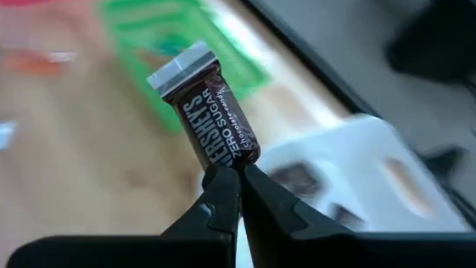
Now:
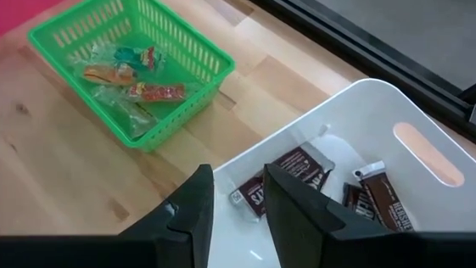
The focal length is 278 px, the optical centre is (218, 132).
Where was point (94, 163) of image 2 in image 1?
[121, 132]
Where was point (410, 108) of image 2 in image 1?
[399, 146]
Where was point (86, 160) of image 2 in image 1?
[114, 128]
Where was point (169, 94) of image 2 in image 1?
hidden
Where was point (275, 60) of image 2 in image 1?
[289, 90]
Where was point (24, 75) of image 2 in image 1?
[69, 39]
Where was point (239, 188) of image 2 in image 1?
hidden
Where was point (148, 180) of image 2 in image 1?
[168, 158]
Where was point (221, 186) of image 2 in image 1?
hidden
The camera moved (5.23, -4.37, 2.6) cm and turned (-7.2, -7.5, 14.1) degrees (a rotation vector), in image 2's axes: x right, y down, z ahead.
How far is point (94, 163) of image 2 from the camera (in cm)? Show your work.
In image 1: (121, 132)
Lens distortion: small
Without the rotation = (121, 132) rotated by (7.2, 7.5, -14.1) degrees = (158, 116)
Disparity in x = 158 - 94 = 64 px
Pixels from centre = 158 - 218 = -60 px
Depth = (focal length × move right - pixels from centre × move ahead) / disparity = (278 × 5.23 - (-60) × 2.6) / 64 = (1453.94 - (-156)) / 64 = 1609.94 / 64 = 25.2 cm
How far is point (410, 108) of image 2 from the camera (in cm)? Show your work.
In image 1: (399, 146)
Lens distortion: small
Without the rotation = (399, 146) rotated by (7.2, 7.5, -14.1) degrees = (452, 56)
Disparity in y = 56 - 108 = -52 px
Pixels from centre = 56 - 132 = -76 px
Depth = (focal length × move down - pixels from centre × move ahead) / disparity = (278 × (-4.37) - (-76) × 2.6) / (-52) = (-1214.86 - (-197.6)) / (-52) = -1017.26 / (-52) = 19.6 cm
